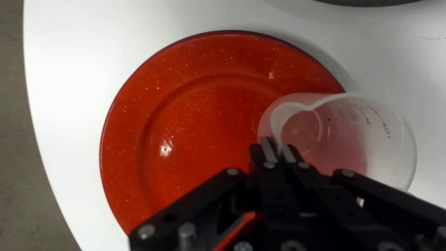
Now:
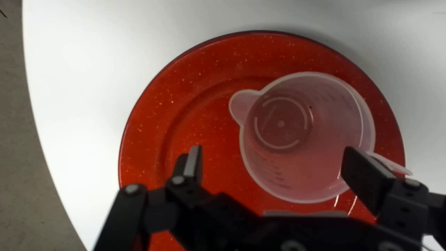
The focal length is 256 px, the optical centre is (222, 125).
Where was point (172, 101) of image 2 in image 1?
[158, 88]
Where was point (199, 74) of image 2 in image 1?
[186, 65]
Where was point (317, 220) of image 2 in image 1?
on the gripper
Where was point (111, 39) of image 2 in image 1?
[108, 20]
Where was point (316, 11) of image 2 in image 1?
[307, 20]
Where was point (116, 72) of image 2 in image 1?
[109, 52]
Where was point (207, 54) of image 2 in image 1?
[196, 47]
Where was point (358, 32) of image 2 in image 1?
[343, 46]
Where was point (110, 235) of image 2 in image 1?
on the gripper
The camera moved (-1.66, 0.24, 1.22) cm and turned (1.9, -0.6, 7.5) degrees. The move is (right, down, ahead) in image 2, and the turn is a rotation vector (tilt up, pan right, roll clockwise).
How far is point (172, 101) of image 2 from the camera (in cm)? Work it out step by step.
Same point in image 1: (158, 88)
Lens distortion: small
With the camera's turn undone = (158, 88) rotated by (-1.9, 0.6, -7.5) degrees = (157, 105)
Shift in x = 157 - 172 = -15 px
Pixels from centre = 157 - 222 = -65 px
Depth = (focal length * move right - pixels from centre * move ahead) / shift = (256 * (-1.66) - (-65) * 1.22) / (-15) = (-424.96 - (-79.3)) / (-15) = -345.66 / (-15) = 23.0 cm
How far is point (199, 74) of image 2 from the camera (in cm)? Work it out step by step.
Same point in image 1: (186, 65)
Lens distortion: small
With the camera's turn undone = (186, 65) rotated by (-1.9, 0.6, -7.5) degrees = (182, 79)
Shift in x = 182 - 199 = -17 px
Pixels from centre = 182 - 222 = -40 px
Depth = (focal length * move right - pixels from centre * move ahead) / shift = (256 * (-1.66) - (-40) * 1.22) / (-17) = (-424.96 - (-48.8)) / (-17) = -376.16 / (-17) = 22.1 cm
